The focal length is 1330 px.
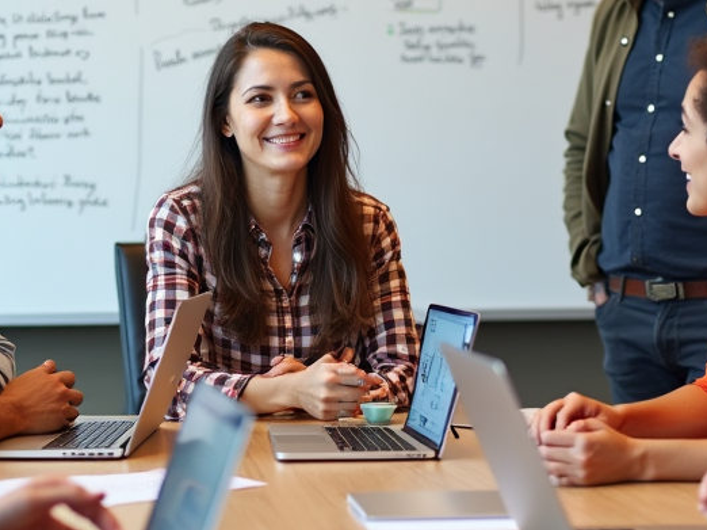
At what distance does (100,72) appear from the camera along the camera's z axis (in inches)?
146

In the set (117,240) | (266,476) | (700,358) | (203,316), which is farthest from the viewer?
(117,240)

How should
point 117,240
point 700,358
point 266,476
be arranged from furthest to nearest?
point 117,240
point 700,358
point 266,476

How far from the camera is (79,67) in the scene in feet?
12.1

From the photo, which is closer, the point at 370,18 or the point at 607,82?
the point at 607,82

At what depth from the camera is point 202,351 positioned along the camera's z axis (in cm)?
248

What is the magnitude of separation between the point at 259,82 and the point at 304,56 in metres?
0.12

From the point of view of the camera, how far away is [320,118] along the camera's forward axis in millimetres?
2665

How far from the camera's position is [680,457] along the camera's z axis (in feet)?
5.72

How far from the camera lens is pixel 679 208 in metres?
3.00

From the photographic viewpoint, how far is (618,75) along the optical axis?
3170mm

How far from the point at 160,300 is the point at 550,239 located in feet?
5.37

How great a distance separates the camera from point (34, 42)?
368cm

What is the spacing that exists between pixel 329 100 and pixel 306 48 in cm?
13

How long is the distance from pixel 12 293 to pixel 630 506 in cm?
244

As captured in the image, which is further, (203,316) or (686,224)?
(686,224)

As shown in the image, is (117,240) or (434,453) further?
(117,240)

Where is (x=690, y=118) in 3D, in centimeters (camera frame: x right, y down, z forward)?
(52, -23, 207)

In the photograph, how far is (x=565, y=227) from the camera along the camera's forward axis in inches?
146

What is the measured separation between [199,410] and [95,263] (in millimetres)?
2585

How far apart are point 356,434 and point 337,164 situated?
0.74 m

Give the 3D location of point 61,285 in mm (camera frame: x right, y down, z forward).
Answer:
(-806, 55, 3697)

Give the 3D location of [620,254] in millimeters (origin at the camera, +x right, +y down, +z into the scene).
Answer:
(623, -26, 3110)
